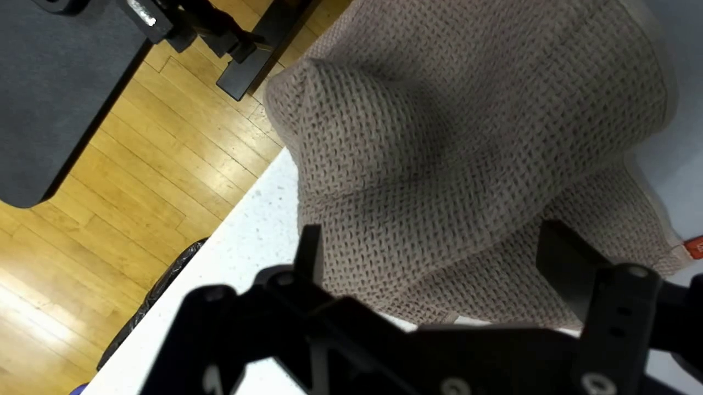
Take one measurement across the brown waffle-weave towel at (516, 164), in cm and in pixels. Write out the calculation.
Actual size ≈ 20.3 cm
Edges: (296, 164), (636, 164)
Size in the image = 636 − 296 = 340 px
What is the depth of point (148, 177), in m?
1.141
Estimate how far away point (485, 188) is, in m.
0.189
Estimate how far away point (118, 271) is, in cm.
123.2
